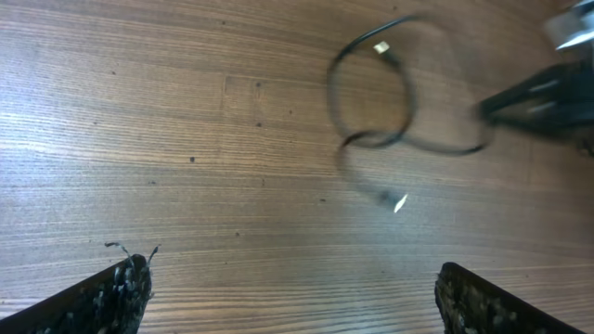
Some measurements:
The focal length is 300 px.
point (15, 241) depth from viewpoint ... 26 cm.
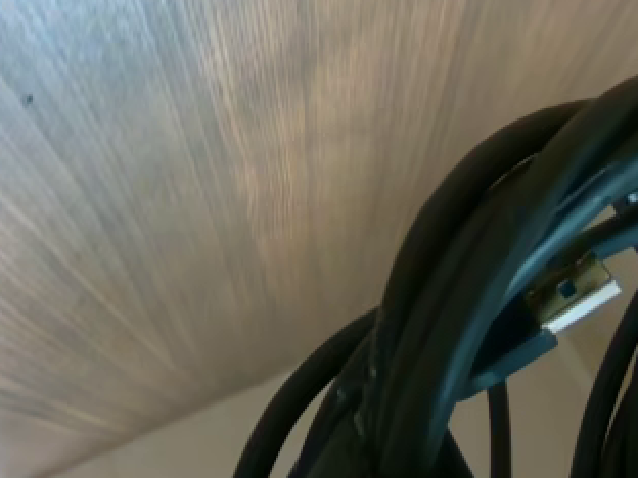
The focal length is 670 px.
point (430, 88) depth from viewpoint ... 44 cm.
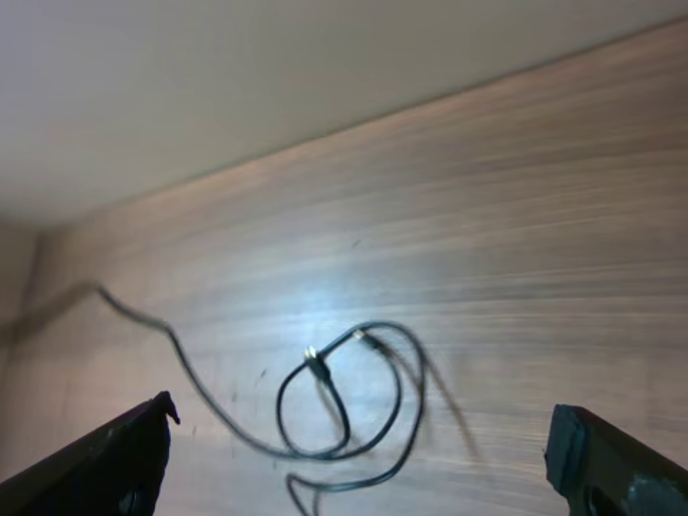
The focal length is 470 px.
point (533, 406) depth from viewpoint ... 38 cm.
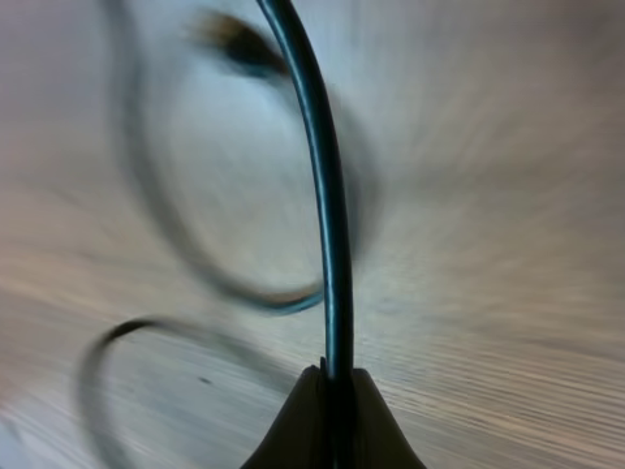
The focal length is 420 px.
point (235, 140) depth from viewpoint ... 19 cm.
